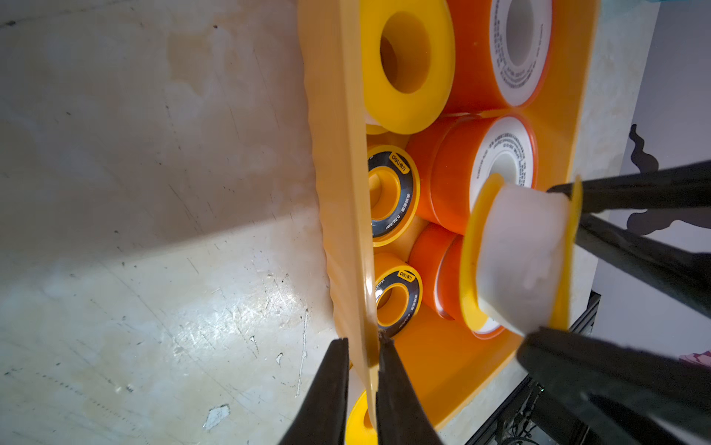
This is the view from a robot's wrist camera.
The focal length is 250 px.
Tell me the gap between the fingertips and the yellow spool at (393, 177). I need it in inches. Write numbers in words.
three inches
